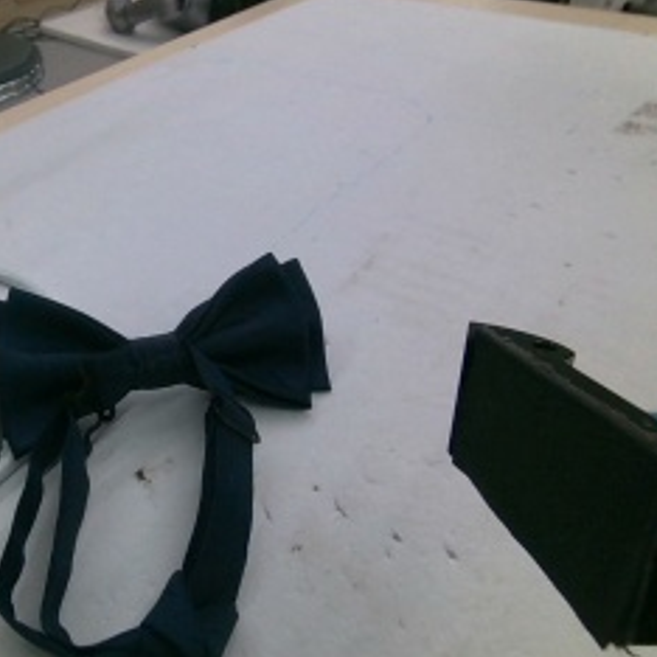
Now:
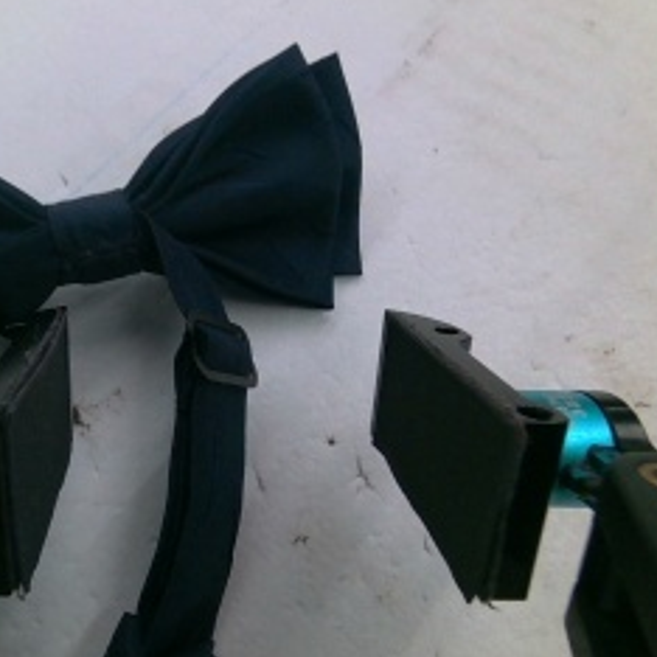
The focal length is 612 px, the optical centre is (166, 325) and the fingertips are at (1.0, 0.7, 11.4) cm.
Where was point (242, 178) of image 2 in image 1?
[244, 323]
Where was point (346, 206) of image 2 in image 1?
[314, 346]
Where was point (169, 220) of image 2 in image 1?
[202, 347]
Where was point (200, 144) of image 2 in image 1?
[216, 306]
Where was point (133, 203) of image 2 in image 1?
[179, 336]
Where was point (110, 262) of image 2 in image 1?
[166, 370]
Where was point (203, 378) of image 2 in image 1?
[220, 422]
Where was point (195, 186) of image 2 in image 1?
[216, 329]
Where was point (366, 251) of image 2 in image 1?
[332, 377]
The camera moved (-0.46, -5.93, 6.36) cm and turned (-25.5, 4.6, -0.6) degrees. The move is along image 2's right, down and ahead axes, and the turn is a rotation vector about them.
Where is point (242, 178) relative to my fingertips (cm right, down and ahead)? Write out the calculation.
Same point in image 1: (244, 323)
Lens distortion: small
With the camera's turn undone = (244, 323) rotated by (25.5, -4.6, 0.6) degrees = (201, 32)
Parallax in y = 32 − 178 = -146 px
Pixels from centre = 32 − 325 = -293 px
Depth = (focal length × move down − pixels from centre × move ahead) ÷ parallax = (612 × (-5.93) − (-293) × 6.36) ÷ (-146) = (-3629.16 − (-1863.48)) ÷ (-146) = -1765.68 ÷ (-146) = 12.1 cm
Right of the camera = (x − centre x) × depth ÷ focal length = (242 − 166) × 12.1 ÷ 612 = 1.5 cm
Down from the camera = (y − centre y) × depth ÷ focal length = (178 − 325) × 12.1 ÷ 612 = -2.9 cm
Offset = (right, down, depth) − fingertips = (1.5, -2.9, 12.1) − (1.0, 0.7, 11.4) = (0.5, -3.6, 0.7) cm
Between the fingers? no
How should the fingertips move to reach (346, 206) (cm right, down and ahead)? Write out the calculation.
Same point in image 1: (314, 346)
Lens distortion: small
With the camera's turn undone = (314, 346) rotated by (25.5, -4.6, 0.6) degrees = (274, 62)
Parallax in y = 62 − 206 = -144 px
Pixels from centre = 62 − 325 = -263 px
Depth = (focal length × move down − pixels from centre × move ahead) ÷ parallax = (612 × (-5.93) − (-263) × 6.36) ÷ (-144) = (-3629.16 − (-1672.68)) ÷ (-144) = -1956.48 ÷ (-144) = 13.6 cm
Right of the camera = (x − centre x) × depth ÷ focal length = (346 − 166) × 13.6 ÷ 612 = 4.0 cm
Down from the camera = (y − centre y) × depth ÷ focal length = (206 − 325) × 13.6 ÷ 612 = -2.6 cm
Offset = (right, down, depth) − fingertips = (4.0, -2.6, 13.6) − (1.0, 0.7, 11.4) = (3.0, -3.3, 2.2) cm
Between the fingers? no
